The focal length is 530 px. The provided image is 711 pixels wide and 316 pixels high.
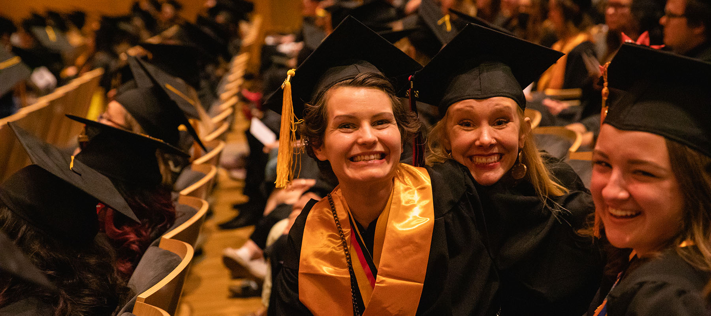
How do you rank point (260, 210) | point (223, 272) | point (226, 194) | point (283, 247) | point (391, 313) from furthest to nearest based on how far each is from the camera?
point (226, 194) > point (260, 210) > point (223, 272) > point (283, 247) > point (391, 313)

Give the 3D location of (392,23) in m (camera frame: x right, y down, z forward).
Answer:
(0.28, -1.03, 4.05)

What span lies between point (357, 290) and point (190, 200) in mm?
1097

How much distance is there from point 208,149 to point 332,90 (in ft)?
7.27

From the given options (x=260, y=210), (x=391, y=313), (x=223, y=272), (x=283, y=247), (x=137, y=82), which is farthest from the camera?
(x=260, y=210)

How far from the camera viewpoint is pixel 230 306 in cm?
321

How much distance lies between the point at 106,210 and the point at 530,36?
4.09 meters

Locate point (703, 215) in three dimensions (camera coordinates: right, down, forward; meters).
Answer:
(0.69, 0.12, 1.06)

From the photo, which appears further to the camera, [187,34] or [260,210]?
[187,34]

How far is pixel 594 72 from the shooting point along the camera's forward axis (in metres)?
3.86

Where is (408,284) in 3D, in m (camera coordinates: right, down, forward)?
(0.15, 0.36, 1.53)

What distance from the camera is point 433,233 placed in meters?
1.59

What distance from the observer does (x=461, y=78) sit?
1.69 meters

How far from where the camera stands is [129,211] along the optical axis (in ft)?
5.86

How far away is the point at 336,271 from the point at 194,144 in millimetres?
2469

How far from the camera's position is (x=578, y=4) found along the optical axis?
4.62 m

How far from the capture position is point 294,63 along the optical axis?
199 inches

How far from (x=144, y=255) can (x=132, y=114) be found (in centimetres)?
117

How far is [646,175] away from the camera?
42.2 inches

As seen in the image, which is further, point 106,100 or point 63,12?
point 63,12

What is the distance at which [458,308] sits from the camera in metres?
1.59

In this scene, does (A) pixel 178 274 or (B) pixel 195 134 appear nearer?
(A) pixel 178 274

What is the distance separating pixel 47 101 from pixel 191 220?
3.64 metres
